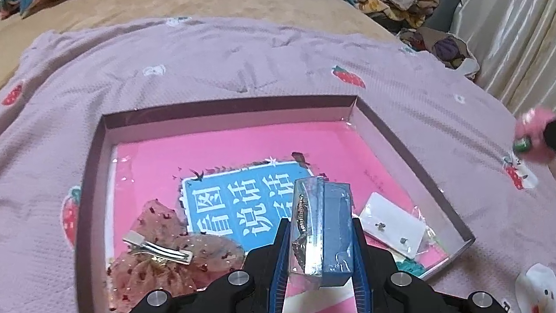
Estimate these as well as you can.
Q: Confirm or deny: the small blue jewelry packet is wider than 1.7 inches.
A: nope
